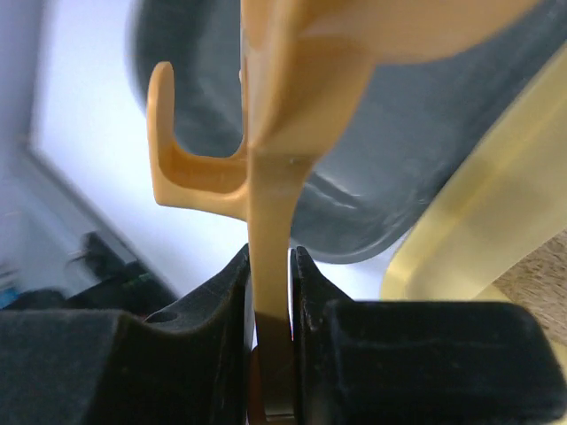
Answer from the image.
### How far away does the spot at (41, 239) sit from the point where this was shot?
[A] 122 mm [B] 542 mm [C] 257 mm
[B]

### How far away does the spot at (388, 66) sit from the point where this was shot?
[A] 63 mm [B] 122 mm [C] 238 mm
[C]

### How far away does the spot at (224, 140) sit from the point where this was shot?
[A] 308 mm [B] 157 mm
[A]

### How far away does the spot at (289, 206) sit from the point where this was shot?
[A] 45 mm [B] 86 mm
[B]

